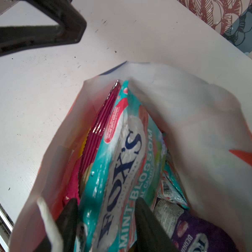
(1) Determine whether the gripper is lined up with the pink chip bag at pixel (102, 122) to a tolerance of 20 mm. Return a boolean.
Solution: False
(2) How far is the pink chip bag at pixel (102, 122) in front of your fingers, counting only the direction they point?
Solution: 4.0 cm
